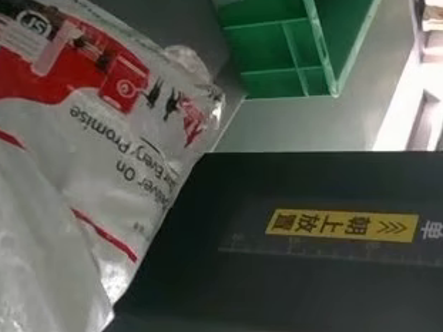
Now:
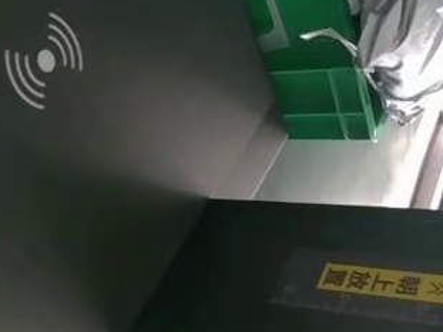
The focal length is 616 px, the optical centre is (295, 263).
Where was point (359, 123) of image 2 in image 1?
[318, 77]
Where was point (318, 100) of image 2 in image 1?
[275, 55]
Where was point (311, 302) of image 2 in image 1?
[259, 248]
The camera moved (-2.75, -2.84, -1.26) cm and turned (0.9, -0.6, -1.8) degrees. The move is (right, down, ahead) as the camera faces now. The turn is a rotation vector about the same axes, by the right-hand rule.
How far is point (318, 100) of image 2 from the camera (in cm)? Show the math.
Match in image 1: (275, 55)
Lens distortion: small
Without the rotation = (275, 55) rotated by (-0.9, 0.6, 1.8) degrees = (288, 65)
Parallax in y = 65 − 100 = -35 px
Pixels from centre = 65 − 263 = -198 px
Depth = (focal length × move down − pixels from centre × move ahead) ÷ parallax = (616 × (-2.84) − (-198) × (-1.26)) ÷ (-35) = (-1749.44 − 249.48) ÷ (-35) = -1998.92 ÷ (-35) = 57.1 cm
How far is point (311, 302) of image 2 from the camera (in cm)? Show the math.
Match in image 1: (259, 248)
Lens distortion: small
Without the rotation = (259, 248) rotated by (-0.9, 0.6, 1.8) degrees = (266, 257)
Parallax in x = 266 − 311 = -45 px
Pixels from centre = 266 − 295 = -29 px
Depth = (focal length × move right − pixels from centre × move ahead) ÷ parallax = (616 × (-2.75) − (-29) × (-1.26)) ÷ (-45) = (-1694 − 36.54) ÷ (-45) = -1730.54 ÷ (-45) = 38.5 cm
